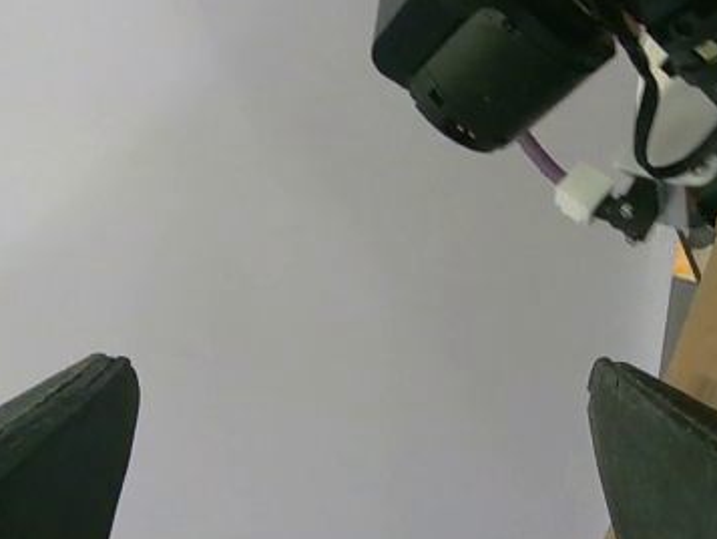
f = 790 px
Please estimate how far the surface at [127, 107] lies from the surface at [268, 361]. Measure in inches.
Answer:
Around 9.2 inches, point to point.
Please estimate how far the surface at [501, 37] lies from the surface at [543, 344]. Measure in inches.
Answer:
Around 17.7 inches, point to point.
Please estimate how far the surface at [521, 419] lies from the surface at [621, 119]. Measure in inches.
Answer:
Around 10.3 inches, point to point.
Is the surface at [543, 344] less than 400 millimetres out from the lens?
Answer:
no
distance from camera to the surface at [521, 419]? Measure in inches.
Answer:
Maybe 25.6 inches.
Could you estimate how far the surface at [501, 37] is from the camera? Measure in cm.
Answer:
23.3 centimetres, roughly.
